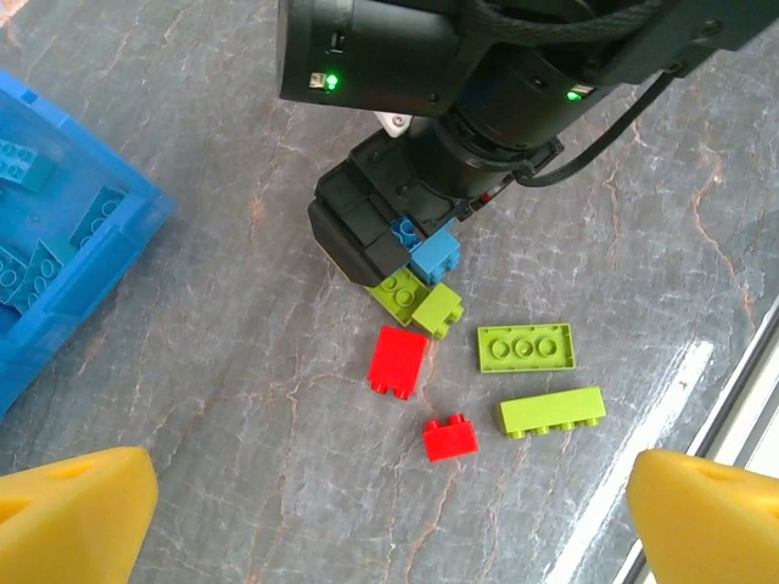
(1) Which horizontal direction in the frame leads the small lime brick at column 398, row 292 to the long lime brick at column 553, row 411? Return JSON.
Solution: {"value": "right"}
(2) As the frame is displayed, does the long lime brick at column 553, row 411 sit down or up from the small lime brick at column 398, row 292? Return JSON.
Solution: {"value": "down"}
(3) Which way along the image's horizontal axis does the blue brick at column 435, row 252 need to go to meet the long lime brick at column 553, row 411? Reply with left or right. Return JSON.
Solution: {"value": "right"}
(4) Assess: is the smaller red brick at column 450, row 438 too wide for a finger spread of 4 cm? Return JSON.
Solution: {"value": false}
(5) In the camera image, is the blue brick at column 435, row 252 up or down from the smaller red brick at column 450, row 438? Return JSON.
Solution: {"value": "up"}
